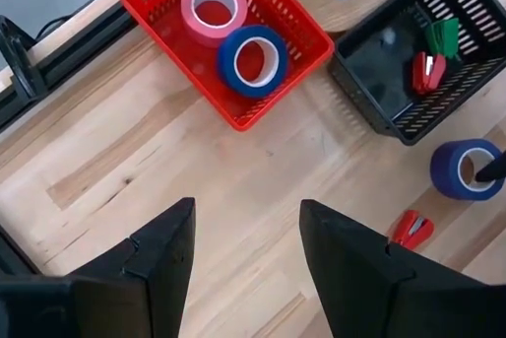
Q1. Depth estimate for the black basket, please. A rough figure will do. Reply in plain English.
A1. Approximately 13 inches.

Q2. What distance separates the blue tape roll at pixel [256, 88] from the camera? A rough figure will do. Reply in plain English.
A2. The camera is 11 inches from the blue tape roll at pixel [256, 88].

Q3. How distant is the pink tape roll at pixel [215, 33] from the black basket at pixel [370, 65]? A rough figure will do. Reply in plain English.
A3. About 7 inches, straight-line.

